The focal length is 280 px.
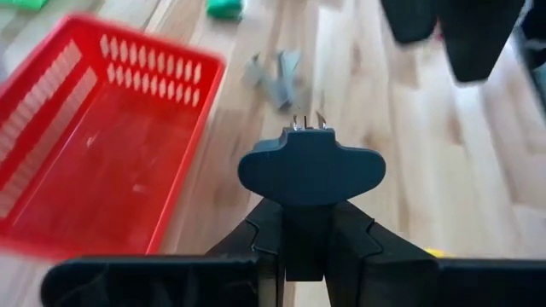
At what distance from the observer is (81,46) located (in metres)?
0.200

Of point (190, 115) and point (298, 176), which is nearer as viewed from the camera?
point (298, 176)

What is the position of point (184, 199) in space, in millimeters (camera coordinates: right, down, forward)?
(-68, 33, 208)

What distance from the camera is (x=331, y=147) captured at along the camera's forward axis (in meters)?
0.070

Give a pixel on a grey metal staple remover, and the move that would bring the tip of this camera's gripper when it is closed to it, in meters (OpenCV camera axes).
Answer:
(283, 89), offset (-0.002, -0.083, 0.154)

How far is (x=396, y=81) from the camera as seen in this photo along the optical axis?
33.1cm

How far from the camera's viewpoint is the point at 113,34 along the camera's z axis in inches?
7.74

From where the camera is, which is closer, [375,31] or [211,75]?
[211,75]

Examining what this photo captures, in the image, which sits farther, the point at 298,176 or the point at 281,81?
the point at 281,81

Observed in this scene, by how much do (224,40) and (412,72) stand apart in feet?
0.767

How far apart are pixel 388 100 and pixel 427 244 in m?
0.158

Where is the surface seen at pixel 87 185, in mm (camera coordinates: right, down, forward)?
(-134, 21, 195)

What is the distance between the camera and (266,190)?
74 mm

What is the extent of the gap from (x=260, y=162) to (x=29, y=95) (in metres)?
0.183

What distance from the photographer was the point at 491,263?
3.5 centimetres

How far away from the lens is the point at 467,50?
4.87 inches

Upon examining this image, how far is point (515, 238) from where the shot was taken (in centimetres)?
27.0

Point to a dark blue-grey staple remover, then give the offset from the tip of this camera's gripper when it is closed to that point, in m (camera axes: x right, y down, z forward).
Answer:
(311, 162), offset (-0.001, -0.017, -0.039)

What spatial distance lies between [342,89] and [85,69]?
238 millimetres
